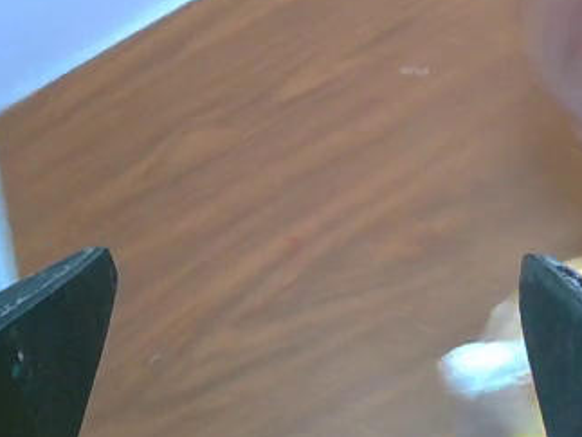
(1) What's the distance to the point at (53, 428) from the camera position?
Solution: 13 cm
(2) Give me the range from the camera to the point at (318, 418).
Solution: 50 cm
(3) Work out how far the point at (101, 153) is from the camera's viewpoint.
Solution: 65 cm
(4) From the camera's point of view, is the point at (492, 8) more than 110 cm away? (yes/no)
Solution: no
